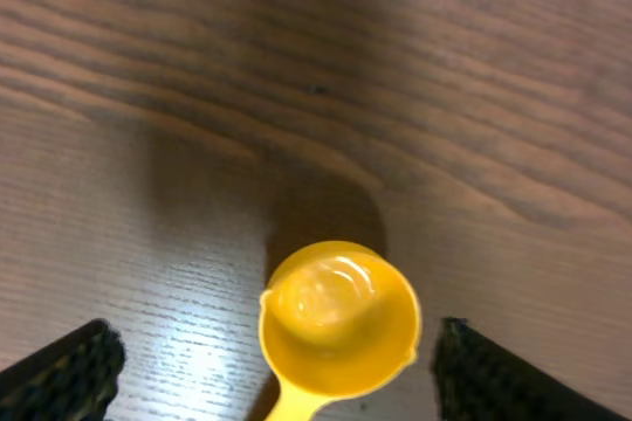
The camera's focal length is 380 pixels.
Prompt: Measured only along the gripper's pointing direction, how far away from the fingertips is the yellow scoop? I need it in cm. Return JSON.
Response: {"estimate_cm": 6.6}

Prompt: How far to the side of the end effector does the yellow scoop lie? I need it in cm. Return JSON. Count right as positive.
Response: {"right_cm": 2.8}

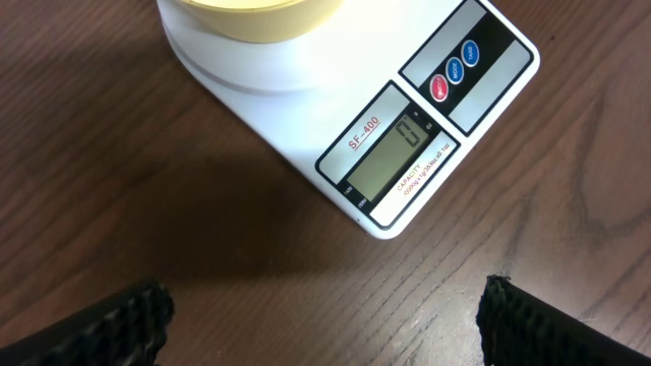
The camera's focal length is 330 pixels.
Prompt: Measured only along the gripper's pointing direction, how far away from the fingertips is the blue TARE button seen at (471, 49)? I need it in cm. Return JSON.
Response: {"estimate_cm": 13.8}

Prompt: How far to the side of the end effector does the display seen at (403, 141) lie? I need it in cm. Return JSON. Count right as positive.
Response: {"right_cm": 4.3}

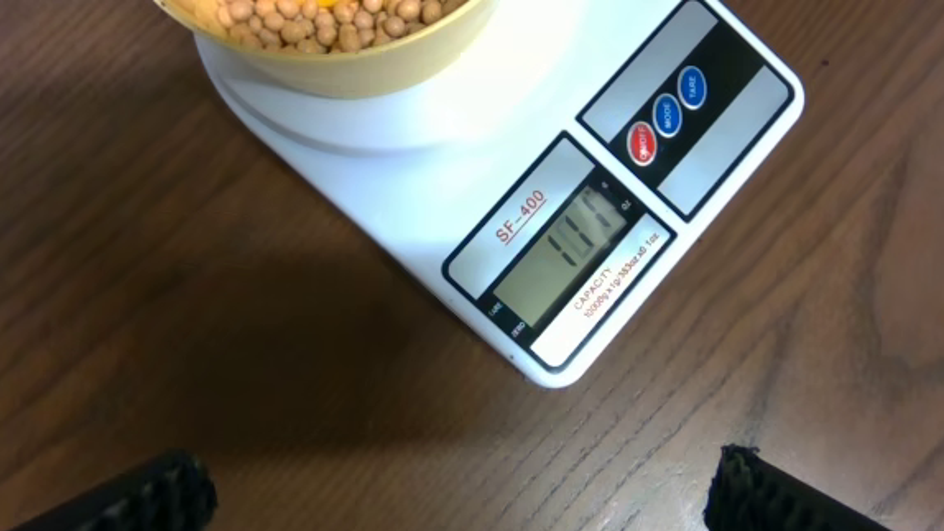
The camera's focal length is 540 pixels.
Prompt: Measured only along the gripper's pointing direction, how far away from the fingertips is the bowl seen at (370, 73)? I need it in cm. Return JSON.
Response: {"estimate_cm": 9.2}

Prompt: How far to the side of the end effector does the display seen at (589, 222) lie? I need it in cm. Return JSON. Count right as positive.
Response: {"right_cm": 4.4}

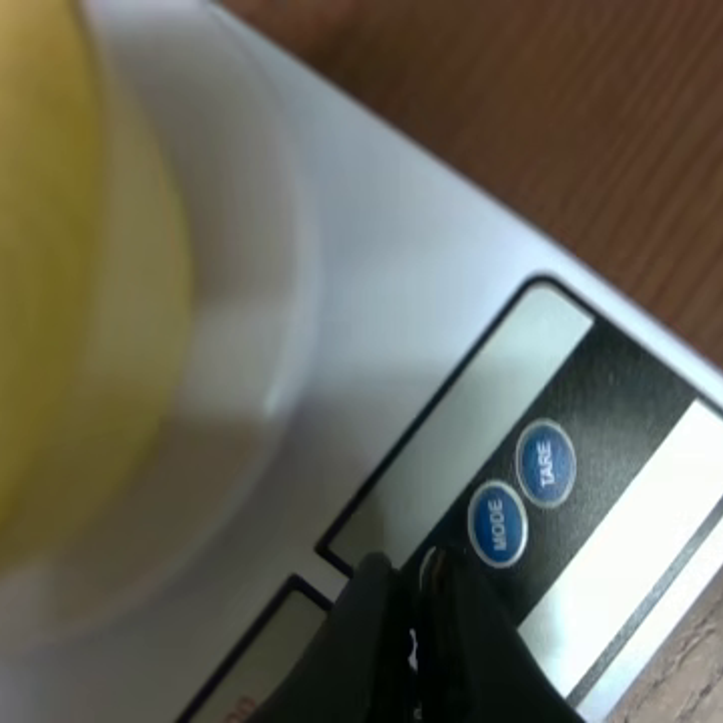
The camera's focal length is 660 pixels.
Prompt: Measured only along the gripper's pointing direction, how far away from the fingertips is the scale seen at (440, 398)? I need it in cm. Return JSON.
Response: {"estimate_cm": 3.6}

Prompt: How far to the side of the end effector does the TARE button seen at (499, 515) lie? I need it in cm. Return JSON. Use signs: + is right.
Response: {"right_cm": 1.5}

